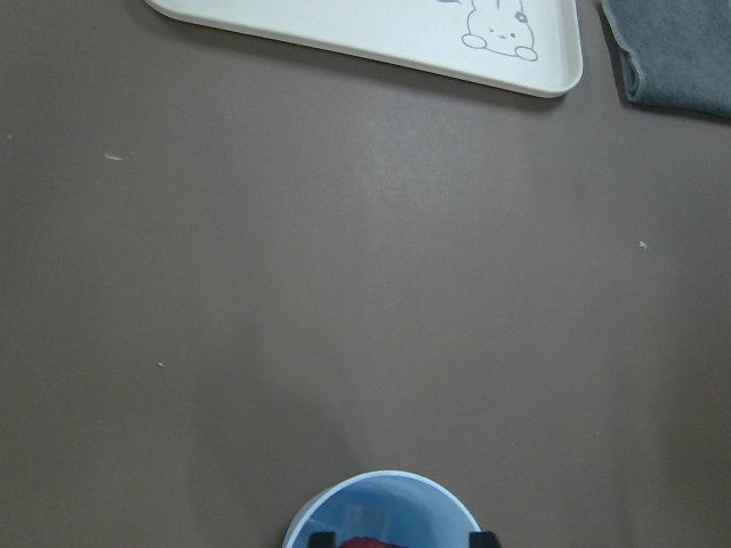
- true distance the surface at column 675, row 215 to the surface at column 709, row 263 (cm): 4.0
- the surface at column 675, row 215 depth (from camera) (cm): 37.7
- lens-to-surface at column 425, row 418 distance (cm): 28.6
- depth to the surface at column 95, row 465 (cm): 24.1
